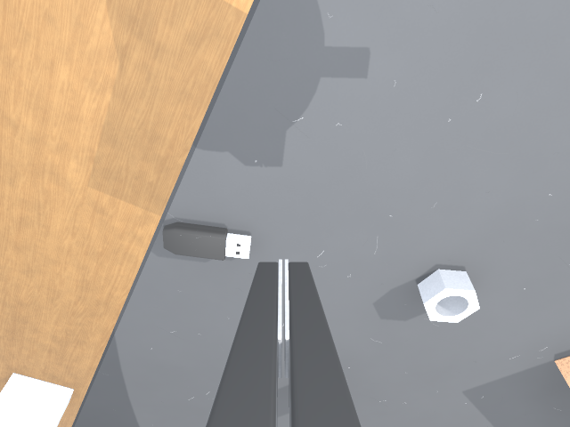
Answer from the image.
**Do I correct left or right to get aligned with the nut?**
Looks like right.

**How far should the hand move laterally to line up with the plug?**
About 3.8 centimetres to the left, I think.

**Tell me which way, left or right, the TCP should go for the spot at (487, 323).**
Right!

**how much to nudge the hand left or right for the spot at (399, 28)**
Just about 4.1 centimetres to the right.

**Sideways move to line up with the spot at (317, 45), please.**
About 1.2 centimetres to the right.

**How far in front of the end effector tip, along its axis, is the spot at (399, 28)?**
5.6 centimetres from the fingertips.

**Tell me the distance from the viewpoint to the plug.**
The camera is 18.7 centimetres from the plug.

